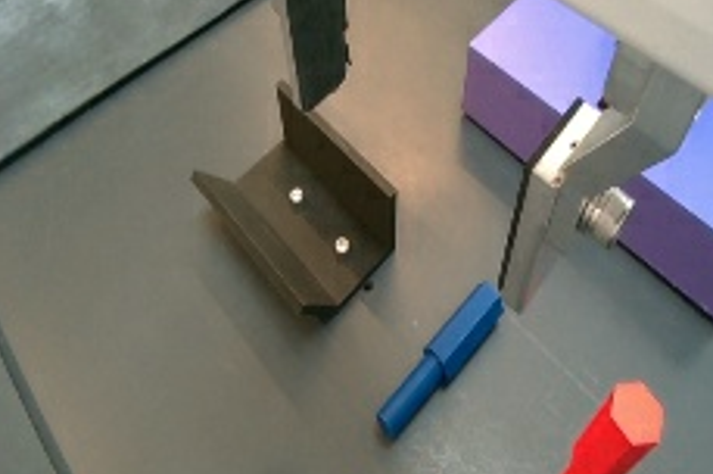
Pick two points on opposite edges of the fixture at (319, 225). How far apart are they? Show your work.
Actual size ≈ 12.0 cm
Edges: (259, 162), (369, 276)
Size in the image = √((369 - 259)² + (276 - 162)²) = 158 px
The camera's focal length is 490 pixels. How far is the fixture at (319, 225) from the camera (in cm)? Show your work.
Depth = focal length × actual size / size in the image = 490 × 12.0 / 158 = 37.2 cm
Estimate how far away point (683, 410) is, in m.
0.31
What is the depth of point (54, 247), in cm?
36.1
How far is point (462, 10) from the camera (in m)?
0.48
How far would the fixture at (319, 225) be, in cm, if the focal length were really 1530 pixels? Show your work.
Depth = focal length × actual size / size in the image = 1530 × 12.0 / 158 = 116.2 cm
